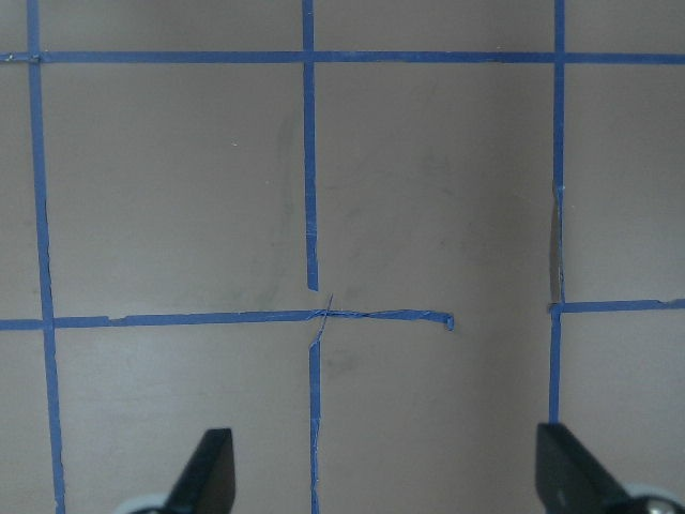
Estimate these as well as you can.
what depth is the point at (600, 457) at
Options: 259.1 cm | 87.1 cm | 50.5 cm | 150.2 cm
-> 50.5 cm
How far does the point at (524, 213) sit from the point at (577, 94)?
Options: 72.1 cm | 39.9 cm | 12.2 cm | 22.1 cm
-> 12.2 cm
depth from camera for the point at (179, 359)
Options: 46.8 cm | 33.3 cm
-> 46.8 cm
What depth does the camera see the point at (434, 69) at?
Options: 32.2 cm | 46.0 cm
-> 46.0 cm
If I drew a straight line from the point at (179, 359) to the point at (392, 60), how long would it be?
Options: 34.2 cm | 17.1 cm
-> 34.2 cm
How far from the point at (199, 231) is the point at (434, 69)?
Options: 13.2 cm | 3.3 cm | 6.6 cm | 26.4 cm
-> 26.4 cm
What depth does the camera see the point at (199, 231) at?
Options: 9.7 cm | 45.9 cm | 4.5 cm | 21.1 cm
-> 45.9 cm
